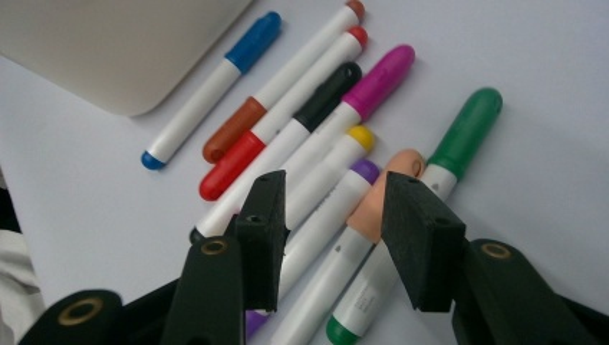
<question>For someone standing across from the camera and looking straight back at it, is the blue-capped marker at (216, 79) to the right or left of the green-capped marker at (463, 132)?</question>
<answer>Right.</answer>
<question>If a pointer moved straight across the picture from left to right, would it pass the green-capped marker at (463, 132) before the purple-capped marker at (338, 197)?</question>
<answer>No.</answer>
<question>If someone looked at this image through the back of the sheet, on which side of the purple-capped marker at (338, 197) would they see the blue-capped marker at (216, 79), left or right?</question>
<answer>Right.</answer>
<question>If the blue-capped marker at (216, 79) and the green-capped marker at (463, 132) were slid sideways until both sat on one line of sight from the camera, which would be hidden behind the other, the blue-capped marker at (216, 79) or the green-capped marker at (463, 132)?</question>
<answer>The blue-capped marker.</answer>
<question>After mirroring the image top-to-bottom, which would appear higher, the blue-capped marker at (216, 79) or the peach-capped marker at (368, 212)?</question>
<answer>The peach-capped marker.</answer>
